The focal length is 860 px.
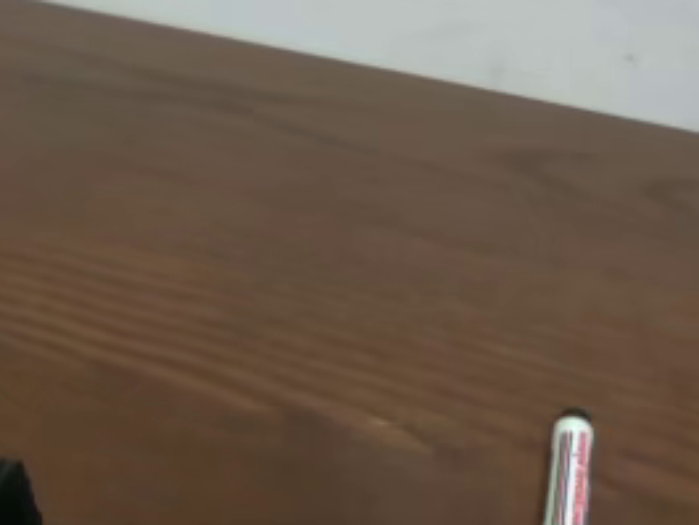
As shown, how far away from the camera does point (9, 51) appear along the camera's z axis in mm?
632

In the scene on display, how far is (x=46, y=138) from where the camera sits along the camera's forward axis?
52.4 centimetres

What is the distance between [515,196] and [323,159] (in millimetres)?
118

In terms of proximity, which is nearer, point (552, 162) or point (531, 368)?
point (531, 368)

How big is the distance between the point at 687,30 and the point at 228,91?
1.041 ft

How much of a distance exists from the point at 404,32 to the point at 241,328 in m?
0.323

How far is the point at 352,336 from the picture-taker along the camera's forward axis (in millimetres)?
387

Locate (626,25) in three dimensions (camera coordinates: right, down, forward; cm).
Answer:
(19.1, -16.3, 56.6)

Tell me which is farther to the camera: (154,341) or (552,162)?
(552,162)

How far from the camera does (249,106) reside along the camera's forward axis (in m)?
0.580

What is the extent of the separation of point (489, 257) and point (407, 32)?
246 mm

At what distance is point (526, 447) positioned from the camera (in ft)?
1.102

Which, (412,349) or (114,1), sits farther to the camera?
(114,1)

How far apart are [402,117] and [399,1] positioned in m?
0.098

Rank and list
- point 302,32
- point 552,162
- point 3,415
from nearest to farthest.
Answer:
point 3,415, point 552,162, point 302,32

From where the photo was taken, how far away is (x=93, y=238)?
17.34 inches

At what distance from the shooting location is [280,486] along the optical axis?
0.315 m

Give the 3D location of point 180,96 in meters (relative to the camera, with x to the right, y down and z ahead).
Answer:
(-0.112, -0.113, 0.586)

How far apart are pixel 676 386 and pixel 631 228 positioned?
132 mm

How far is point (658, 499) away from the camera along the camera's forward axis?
0.318m

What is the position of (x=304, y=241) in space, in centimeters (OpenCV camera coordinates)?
(-2.2, -1.1, 44.9)

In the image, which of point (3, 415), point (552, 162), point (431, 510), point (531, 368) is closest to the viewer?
point (431, 510)

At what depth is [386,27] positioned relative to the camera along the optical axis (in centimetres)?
62.8
